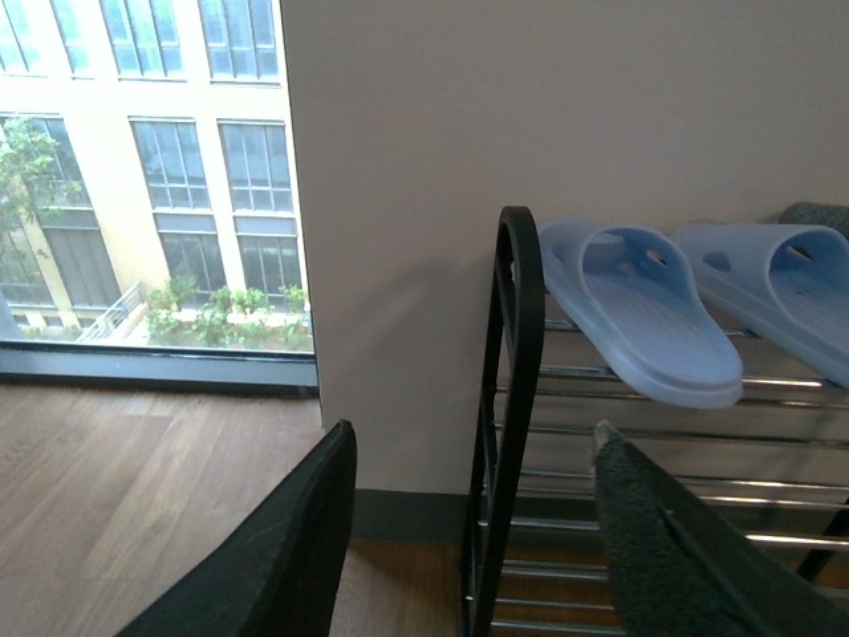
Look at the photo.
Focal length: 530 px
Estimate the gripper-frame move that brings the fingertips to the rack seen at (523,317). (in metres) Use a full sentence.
The fingertips will meet the rack seen at (523,317) after a gripper-frame move of 0.051 metres right, 0.085 metres down and 0.199 metres forward.
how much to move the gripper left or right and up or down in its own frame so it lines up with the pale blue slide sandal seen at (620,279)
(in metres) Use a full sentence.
Aligning the claw with the pale blue slide sandal seen at (620,279) in the tool frame takes 0.144 metres right and 0.104 metres down.
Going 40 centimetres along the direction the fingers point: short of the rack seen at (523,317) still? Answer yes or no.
no
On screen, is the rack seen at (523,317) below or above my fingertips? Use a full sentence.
The rack seen at (523,317) appears above the fingertips in the shot.
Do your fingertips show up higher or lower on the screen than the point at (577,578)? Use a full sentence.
In the image, the fingertips appear higher than the point at (577,578).
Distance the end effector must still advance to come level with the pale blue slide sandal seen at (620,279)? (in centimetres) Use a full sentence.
The along-axis distance from the fingertips to the pale blue slide sandal seen at (620,279) works out to 29.5 centimetres.
